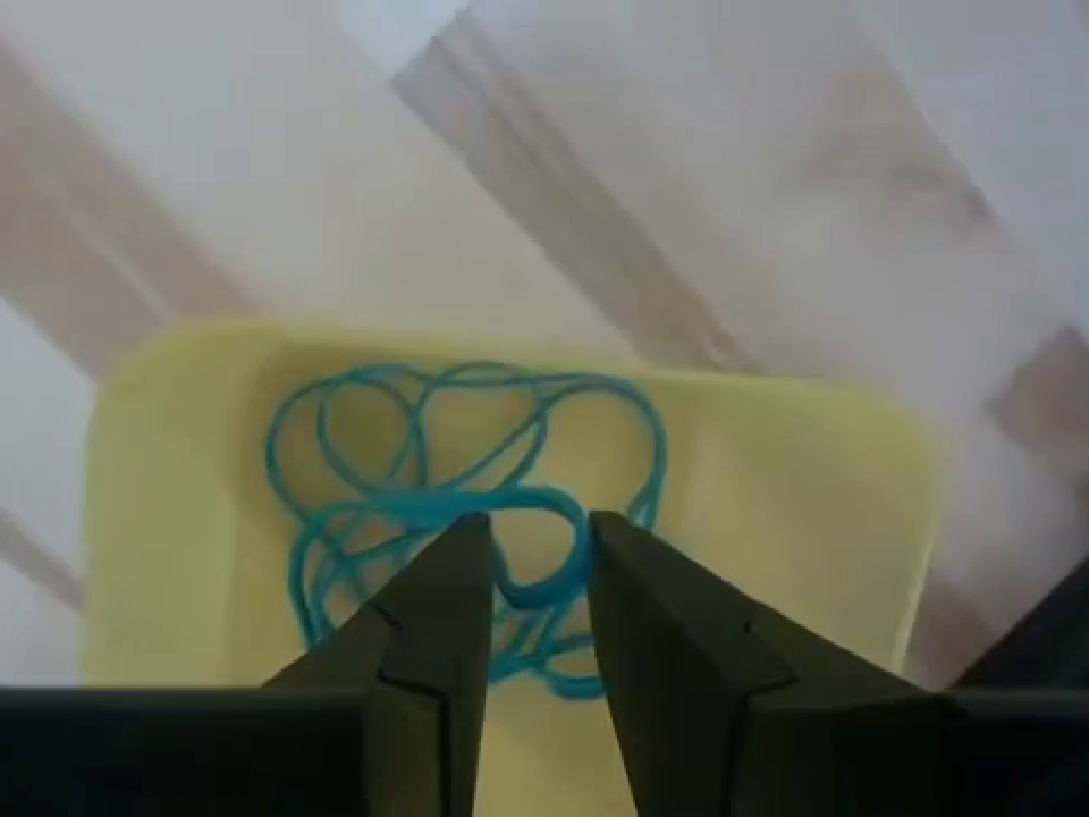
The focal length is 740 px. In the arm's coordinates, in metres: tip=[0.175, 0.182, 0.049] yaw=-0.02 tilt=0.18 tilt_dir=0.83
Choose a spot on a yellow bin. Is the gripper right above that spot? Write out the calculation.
Yellow bin: at (802, 464)
Spot straight below the gripper: (482, 428)
Gap right in the picture ≈ 0.081 m
Gap up in the picture ≈ -0.011 m
Picture right, in the arm's axes = (cos(yaw), sin(yaw)) = (cos(-0.02), sin(-0.02)) = (1.000, -0.020)
Picture up, in the arm's axes = (-sin(yaw), cos(yaw)) = (0.020, 1.000)
Move = gap right · picture right + gap up · picture up = 0.081 · (1.000, -0.020) + (-0.011) · (0.020, 1.000) = (0.081, -0.013) m
New position = tip + move = (0.175, 0.182) + (0.081, -0.013) = (0.256, 0.169) m
Distance to move = √(0.081² + (-0.013)²) = 0.082 m
Lined up (within 0.02 m)? 0.082 ≥ 0.02, so no
